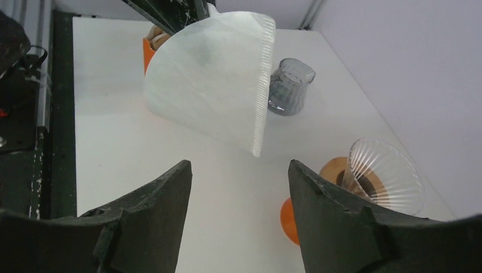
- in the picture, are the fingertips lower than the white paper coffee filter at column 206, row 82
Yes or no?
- Yes.
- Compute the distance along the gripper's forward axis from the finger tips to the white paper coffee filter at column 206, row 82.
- Roughly 5.4 centimetres ahead of the tips.
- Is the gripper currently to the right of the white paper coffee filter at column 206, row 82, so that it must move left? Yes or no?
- yes
